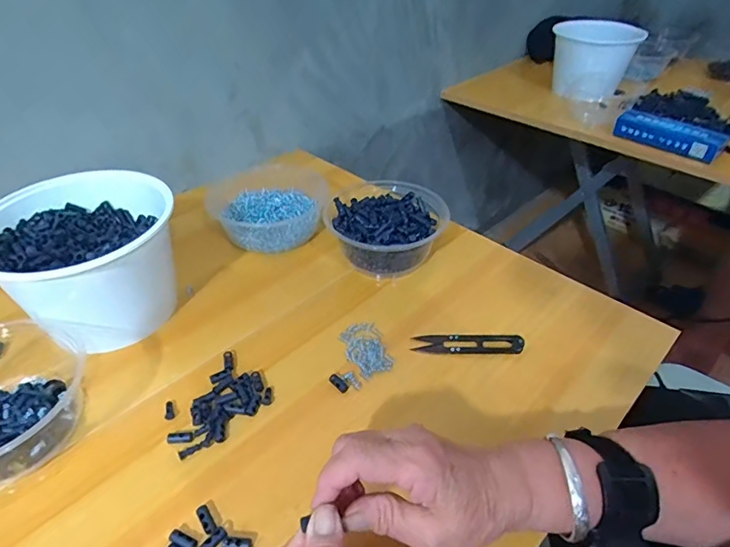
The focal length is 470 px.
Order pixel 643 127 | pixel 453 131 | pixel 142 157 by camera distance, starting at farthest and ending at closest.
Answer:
pixel 453 131 → pixel 643 127 → pixel 142 157

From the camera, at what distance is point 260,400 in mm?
386

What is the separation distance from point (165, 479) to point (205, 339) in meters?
0.13

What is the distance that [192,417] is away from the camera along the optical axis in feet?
1.22

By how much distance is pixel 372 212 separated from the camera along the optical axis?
1.653ft

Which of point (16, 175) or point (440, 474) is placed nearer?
point (440, 474)

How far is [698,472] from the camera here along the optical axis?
0.28 meters

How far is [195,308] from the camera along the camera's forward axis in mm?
470

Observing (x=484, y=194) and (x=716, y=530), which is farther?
(x=484, y=194)

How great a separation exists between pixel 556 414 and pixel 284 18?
577mm

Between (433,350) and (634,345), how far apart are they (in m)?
0.18

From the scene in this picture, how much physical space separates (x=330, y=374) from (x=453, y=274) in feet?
0.58

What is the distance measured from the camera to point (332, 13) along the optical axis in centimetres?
65.5

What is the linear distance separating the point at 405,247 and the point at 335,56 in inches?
15.17

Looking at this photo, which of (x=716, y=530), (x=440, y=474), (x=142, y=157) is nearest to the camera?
(x=440, y=474)

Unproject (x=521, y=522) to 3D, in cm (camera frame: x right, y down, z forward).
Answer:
(8.8, 14.0, 26.4)

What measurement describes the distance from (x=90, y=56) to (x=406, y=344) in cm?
46.6

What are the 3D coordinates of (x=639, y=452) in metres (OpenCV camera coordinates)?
(0.171, 0.111, 0.292)

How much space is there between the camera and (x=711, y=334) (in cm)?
80.9

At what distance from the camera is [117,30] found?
20.09 inches

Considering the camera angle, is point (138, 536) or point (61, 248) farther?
point (61, 248)

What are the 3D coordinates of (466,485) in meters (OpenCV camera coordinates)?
(0.055, 0.116, 0.258)

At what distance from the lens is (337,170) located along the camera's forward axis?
653 millimetres
